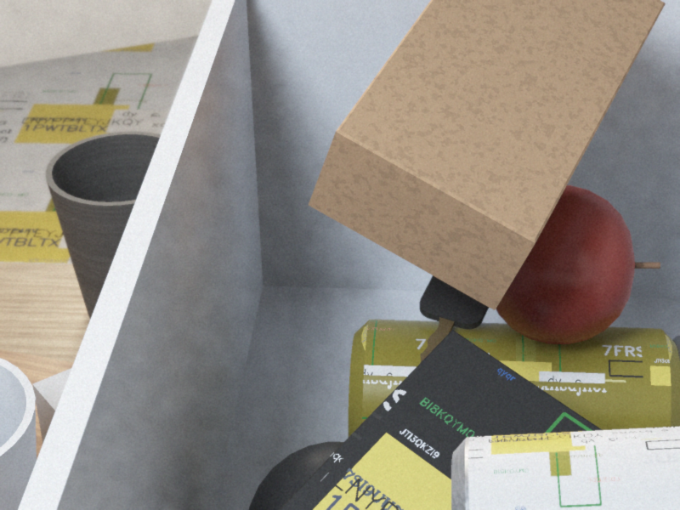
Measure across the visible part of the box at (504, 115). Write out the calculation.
Physical size: about 7.6 cm
Opposite edges: (391, 54), (582, 157)
Size in pixels = sqrt((582 - 391)^2 + (157 - 54)^2) = 217 px
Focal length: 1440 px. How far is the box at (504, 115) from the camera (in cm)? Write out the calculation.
Distance from the camera = focal length * physical size / size in pixels = 1440 * 7.6 / 217 = 50.4 cm
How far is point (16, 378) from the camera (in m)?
0.516
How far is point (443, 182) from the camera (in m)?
0.480
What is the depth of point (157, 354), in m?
0.468
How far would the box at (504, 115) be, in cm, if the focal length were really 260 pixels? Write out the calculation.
Distance from the camera = focal length * physical size / size in pixels = 260 * 7.6 / 217 = 9.1 cm
